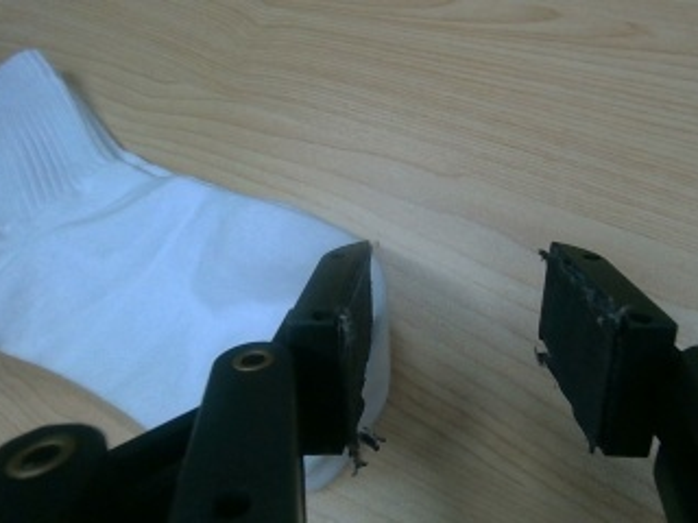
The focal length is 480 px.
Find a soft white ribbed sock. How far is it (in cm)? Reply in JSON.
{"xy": [127, 269], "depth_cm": 18.5}
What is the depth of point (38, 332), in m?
0.178
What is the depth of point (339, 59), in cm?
22.1
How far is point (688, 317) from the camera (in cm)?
14.2
